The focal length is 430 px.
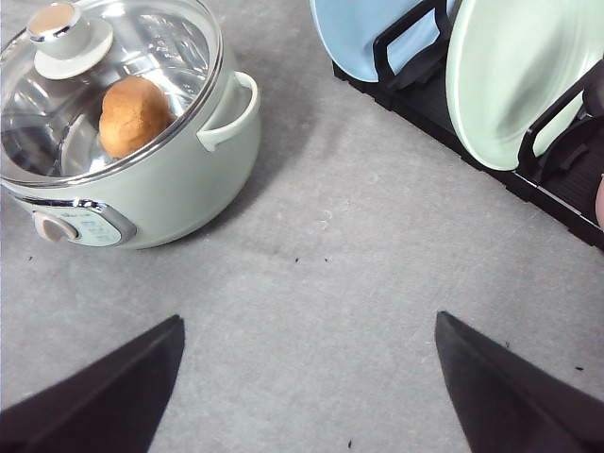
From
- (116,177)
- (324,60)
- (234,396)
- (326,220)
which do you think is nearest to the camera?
(116,177)

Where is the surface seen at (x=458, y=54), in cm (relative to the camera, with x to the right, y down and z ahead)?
(11.0, -12.7, 31.9)

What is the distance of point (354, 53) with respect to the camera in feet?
1.503

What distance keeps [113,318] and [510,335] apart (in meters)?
0.365

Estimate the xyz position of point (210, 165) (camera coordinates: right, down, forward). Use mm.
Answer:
(-89, -53, 380)

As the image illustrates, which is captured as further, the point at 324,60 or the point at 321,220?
the point at 324,60

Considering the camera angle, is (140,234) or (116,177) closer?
(116,177)

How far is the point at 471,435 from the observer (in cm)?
10.5

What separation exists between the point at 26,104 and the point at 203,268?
246mm

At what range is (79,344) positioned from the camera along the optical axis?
416 millimetres

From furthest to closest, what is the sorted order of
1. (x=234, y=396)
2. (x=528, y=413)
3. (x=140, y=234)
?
(x=140, y=234) > (x=234, y=396) > (x=528, y=413)

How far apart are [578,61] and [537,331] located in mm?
250

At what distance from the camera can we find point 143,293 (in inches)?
16.88

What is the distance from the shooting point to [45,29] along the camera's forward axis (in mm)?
332

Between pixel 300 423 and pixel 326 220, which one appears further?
pixel 326 220

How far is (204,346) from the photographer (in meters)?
0.392

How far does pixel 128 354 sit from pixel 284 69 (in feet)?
1.656

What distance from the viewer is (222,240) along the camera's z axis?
44.2cm

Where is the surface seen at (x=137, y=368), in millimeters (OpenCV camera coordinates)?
(-38, 32, 95)

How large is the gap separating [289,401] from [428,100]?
0.343 m

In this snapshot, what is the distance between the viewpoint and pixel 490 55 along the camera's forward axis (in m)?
0.358

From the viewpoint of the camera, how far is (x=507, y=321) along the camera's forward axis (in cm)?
36.0

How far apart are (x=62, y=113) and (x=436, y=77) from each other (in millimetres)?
420
